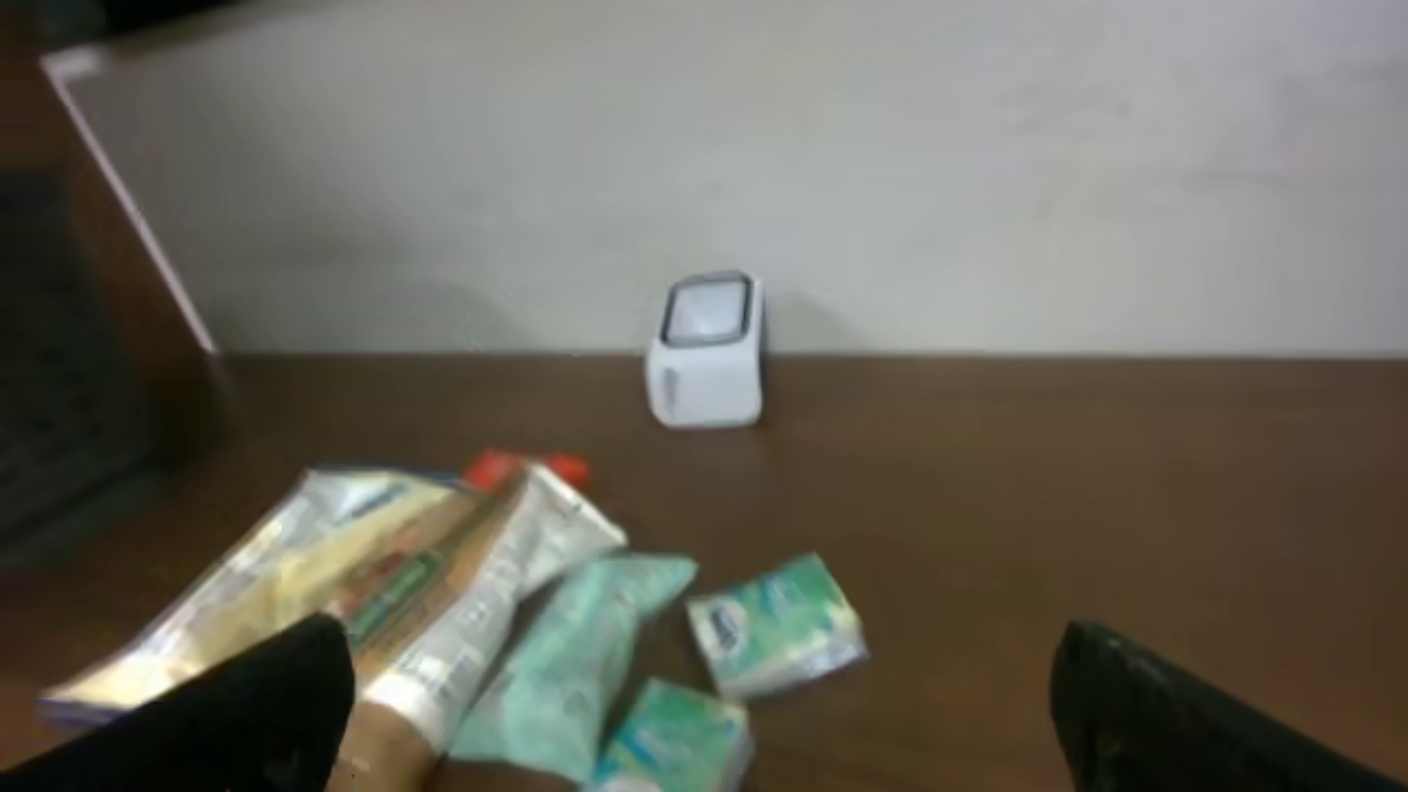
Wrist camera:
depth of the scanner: 22.1 inches
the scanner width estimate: 3.6 inches
